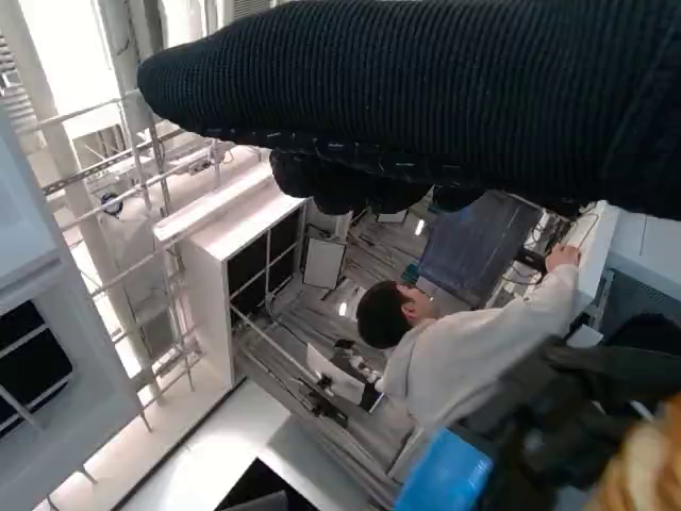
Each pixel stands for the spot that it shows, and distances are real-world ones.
Q: Measure point (561, 113) to point (374, 85), straight line. Round it. Don't use digits.
A: Three centimetres
Q: Measure point (458, 96) to point (454, 30), straight line. Round it. Don't use digits.
A: One centimetre
Q: Camera-to-glove at (447, 96) range? Round it. Don't use digits.
A: Six centimetres
Q: Work out how far point (487, 109) is from the camera's viewpoint. Round it. Don't use digits.
A: Six centimetres
Q: Camera distance of point (561, 113)? Round it. Don't use digits.
A: Six centimetres
Q: Please tell me the depth of point (408, 78) as seen from the camera. Round it. Don't use digits.
A: Six centimetres
Q: Estimate, in the real 3D scene, the distance from the glove at (447, 96) to point (601, 50). Round it. Don't use digits.
A: Two centimetres
